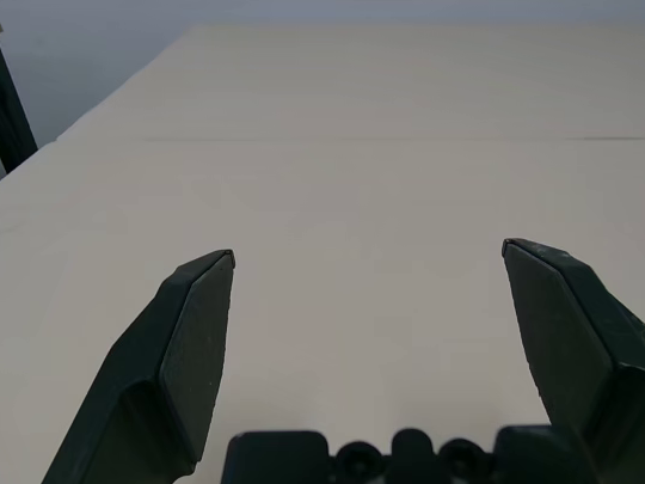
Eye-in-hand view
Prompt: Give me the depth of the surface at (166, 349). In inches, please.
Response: 3.2 in

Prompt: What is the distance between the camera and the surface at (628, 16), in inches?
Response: 28.1 in

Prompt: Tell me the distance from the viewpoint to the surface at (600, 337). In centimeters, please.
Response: 7.7 cm

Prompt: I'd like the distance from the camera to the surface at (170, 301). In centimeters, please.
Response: 9.4 cm

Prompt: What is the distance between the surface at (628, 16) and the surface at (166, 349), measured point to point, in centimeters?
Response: 88.5 cm

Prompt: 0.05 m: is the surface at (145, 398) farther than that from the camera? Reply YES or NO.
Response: YES

